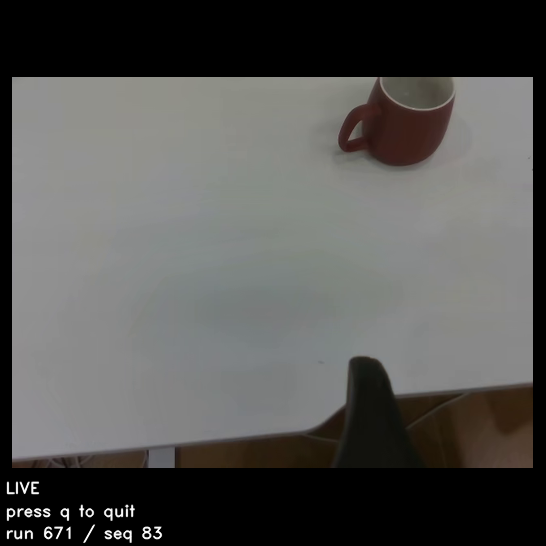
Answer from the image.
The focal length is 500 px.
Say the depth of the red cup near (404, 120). About 19.9 inches.
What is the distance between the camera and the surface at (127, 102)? About 24.7 inches.
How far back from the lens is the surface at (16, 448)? About 17.7 inches.
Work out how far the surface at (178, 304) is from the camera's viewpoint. About 20.1 inches.
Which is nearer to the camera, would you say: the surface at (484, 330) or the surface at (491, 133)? The surface at (484, 330).
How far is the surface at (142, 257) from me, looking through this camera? About 21.0 inches.
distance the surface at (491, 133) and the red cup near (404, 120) About 6.6 inches.
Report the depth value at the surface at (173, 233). About 21.5 inches.
